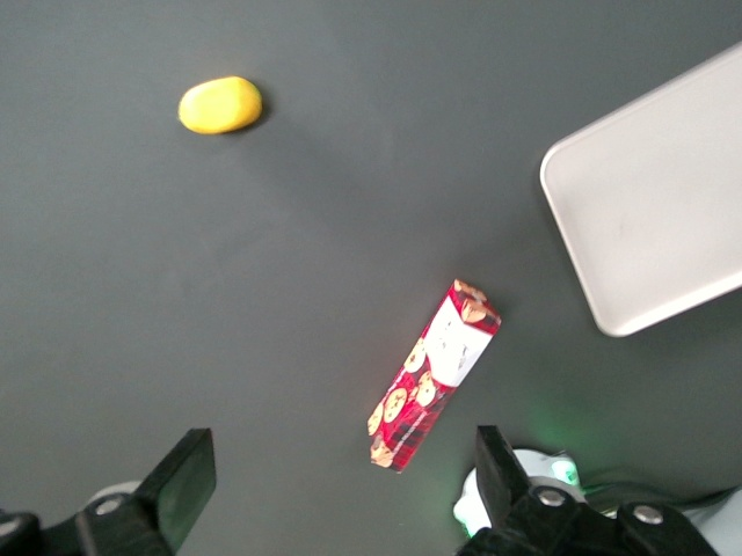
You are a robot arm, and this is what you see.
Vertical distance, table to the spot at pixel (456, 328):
7.5 cm
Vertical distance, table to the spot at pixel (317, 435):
0.0 cm
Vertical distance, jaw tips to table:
38.6 cm
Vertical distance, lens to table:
51.9 cm
